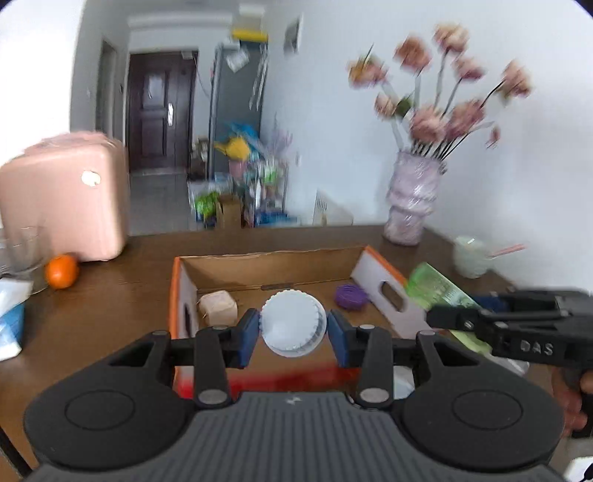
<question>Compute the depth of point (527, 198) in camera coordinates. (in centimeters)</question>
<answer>50.2</answer>
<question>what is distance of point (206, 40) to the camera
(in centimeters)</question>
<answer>336.8</answer>
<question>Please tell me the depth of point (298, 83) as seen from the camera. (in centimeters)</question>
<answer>181.0</answer>
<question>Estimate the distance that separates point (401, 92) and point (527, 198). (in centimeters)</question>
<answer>65.4</answer>
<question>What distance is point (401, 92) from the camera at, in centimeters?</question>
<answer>90.5</answer>
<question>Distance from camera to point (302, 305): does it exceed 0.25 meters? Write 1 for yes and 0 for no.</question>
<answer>0</answer>
